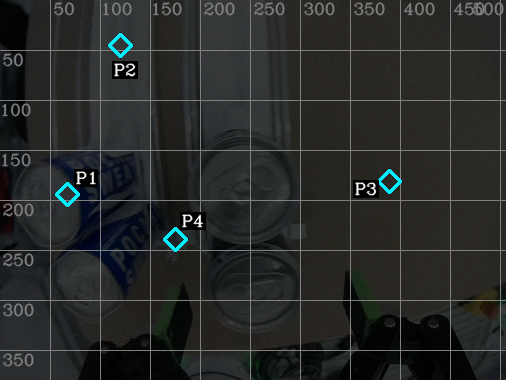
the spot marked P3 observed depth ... 12 inches
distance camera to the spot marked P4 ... 11 inches
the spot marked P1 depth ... 5 inches
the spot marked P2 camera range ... 9 inches
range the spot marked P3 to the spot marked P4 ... 10 inches
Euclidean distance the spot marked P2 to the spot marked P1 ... 7 inches
